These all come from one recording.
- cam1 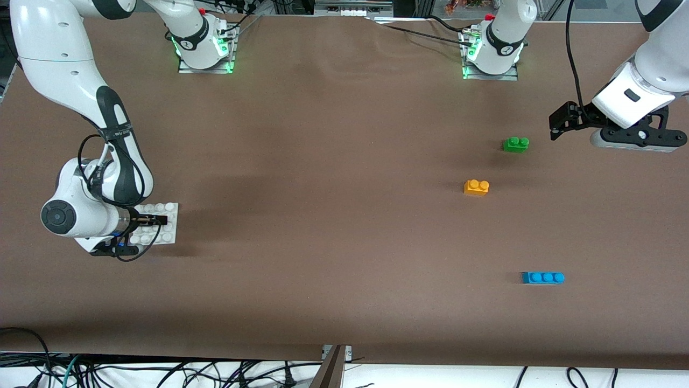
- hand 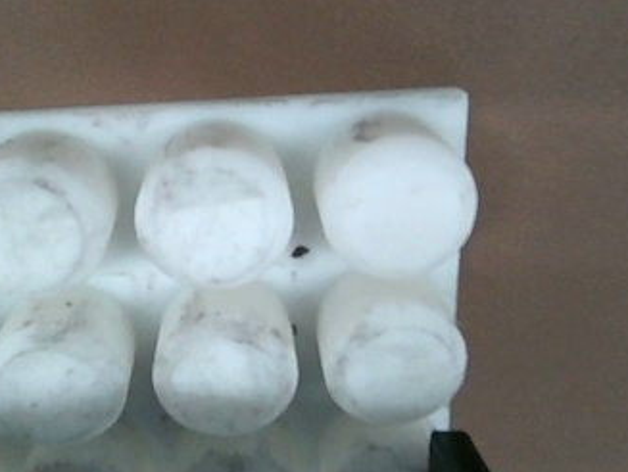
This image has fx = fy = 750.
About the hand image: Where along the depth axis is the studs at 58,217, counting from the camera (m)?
0.121
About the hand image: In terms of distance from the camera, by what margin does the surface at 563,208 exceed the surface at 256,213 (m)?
0.032
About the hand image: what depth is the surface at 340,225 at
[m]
0.130
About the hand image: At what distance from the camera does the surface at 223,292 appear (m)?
0.141
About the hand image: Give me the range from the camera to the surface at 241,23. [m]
0.134
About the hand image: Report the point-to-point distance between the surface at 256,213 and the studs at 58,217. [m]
0.033
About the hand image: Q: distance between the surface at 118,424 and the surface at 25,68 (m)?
0.075
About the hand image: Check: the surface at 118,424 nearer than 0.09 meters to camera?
no
